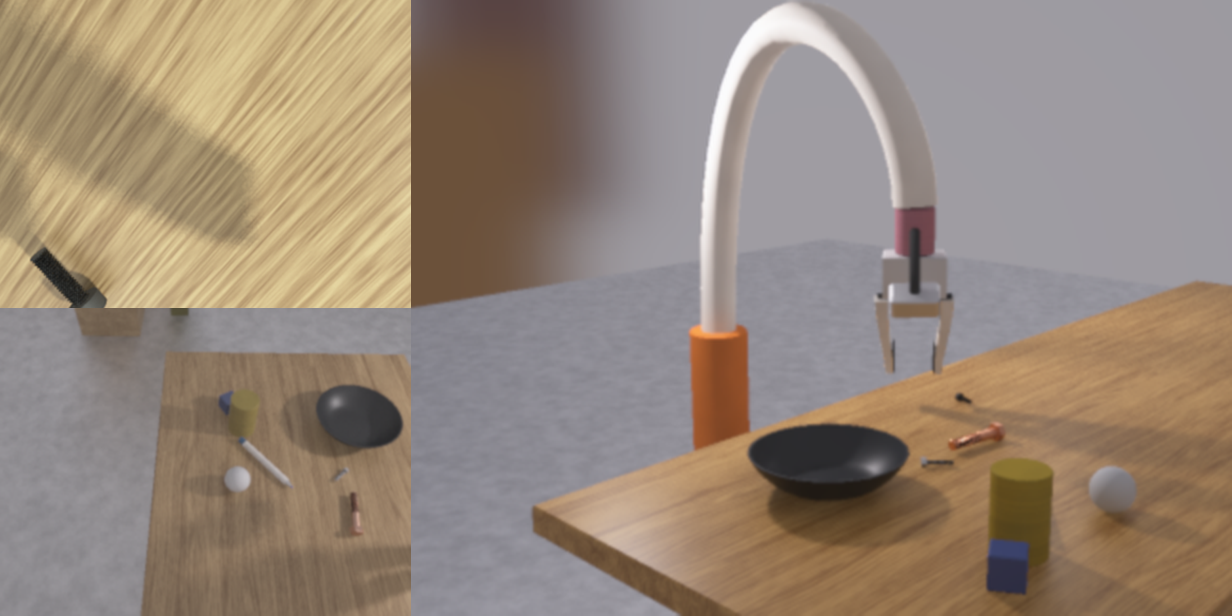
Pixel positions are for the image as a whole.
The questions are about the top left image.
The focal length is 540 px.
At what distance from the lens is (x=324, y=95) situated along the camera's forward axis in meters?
0.140

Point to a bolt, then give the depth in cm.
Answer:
[71,289], 16.3 cm

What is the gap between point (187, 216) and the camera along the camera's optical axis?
15.8 cm

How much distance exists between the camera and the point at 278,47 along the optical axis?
0.138 meters

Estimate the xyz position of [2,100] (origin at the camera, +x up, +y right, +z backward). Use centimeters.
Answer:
(1.4, -5.4, -15.3)

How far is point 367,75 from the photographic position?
0.137 metres

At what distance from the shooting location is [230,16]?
13.7cm

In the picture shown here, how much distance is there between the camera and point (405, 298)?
6.22 inches

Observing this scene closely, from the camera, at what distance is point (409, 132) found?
0.460ft

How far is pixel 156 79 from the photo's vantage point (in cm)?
14.5
